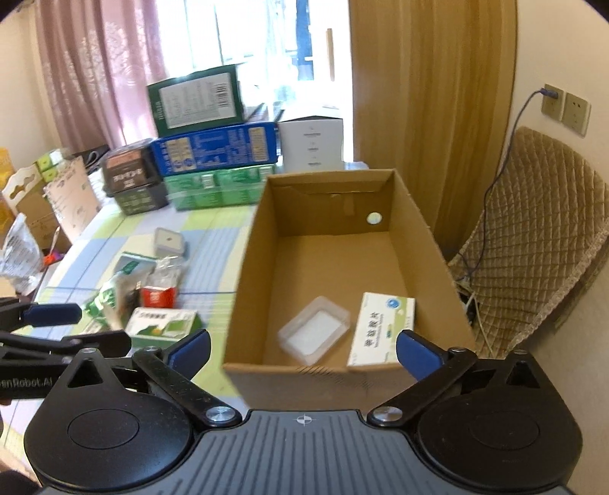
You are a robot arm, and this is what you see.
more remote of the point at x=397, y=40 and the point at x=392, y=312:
The point at x=397, y=40.
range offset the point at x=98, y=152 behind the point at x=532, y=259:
722 millimetres.
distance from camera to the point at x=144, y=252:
535 millimetres.
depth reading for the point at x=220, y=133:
507 millimetres.
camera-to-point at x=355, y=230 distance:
508 millimetres.
